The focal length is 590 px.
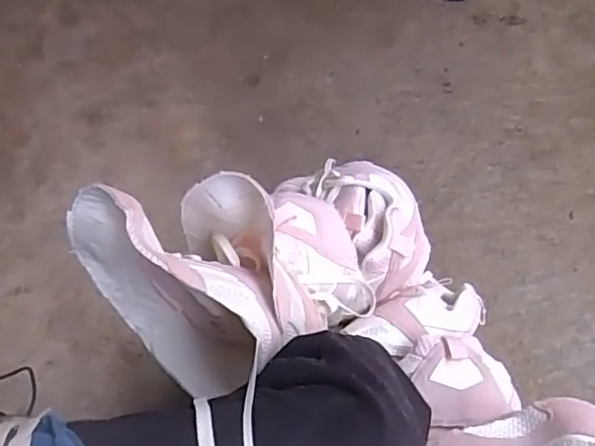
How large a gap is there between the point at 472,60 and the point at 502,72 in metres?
0.068

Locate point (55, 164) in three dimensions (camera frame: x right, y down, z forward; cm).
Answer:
(-37.7, -9.1, 91.7)

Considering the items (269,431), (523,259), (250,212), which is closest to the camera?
(269,431)

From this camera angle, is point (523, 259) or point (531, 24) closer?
point (523, 259)

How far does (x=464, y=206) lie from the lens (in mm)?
923

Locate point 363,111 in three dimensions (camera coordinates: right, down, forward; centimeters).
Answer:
(11.3, -19.1, 100.9)

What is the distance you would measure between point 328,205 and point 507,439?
28.0cm

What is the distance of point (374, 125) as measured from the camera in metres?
1.016

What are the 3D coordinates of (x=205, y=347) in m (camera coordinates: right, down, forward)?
(-0.089, 0.120, 0.566)

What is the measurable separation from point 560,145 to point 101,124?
0.778 meters

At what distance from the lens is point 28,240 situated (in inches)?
33.59

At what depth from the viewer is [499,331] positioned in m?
0.823

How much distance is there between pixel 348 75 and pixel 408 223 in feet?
1.839

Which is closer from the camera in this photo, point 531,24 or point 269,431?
point 269,431

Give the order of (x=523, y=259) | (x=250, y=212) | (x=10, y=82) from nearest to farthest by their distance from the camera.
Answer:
(x=250, y=212), (x=523, y=259), (x=10, y=82)

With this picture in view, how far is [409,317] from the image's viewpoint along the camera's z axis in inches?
23.47

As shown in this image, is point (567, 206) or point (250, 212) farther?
point (567, 206)

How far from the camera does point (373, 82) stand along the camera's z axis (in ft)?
3.446

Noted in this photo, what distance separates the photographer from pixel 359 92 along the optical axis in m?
1.050

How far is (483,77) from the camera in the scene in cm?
106.5

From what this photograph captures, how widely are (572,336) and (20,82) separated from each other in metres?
0.960

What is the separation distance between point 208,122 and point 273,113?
0.381 ft

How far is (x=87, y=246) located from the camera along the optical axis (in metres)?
0.507
